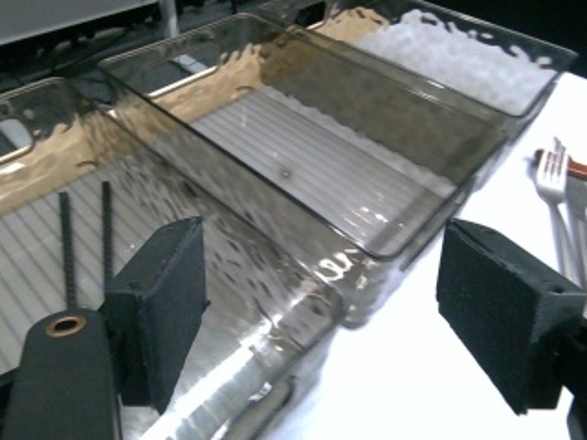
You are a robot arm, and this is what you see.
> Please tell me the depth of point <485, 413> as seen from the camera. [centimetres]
22.0 centimetres
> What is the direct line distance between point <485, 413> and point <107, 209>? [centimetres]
28.0 centimetres
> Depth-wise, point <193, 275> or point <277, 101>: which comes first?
point <193, 275>
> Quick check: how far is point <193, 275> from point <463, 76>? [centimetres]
43.5 centimetres
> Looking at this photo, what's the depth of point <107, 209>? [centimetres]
29.3 centimetres
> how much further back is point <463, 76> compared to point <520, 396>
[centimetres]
36.1 centimetres
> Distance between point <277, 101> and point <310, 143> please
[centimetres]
7.2 centimetres
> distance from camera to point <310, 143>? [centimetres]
36.5 centimetres
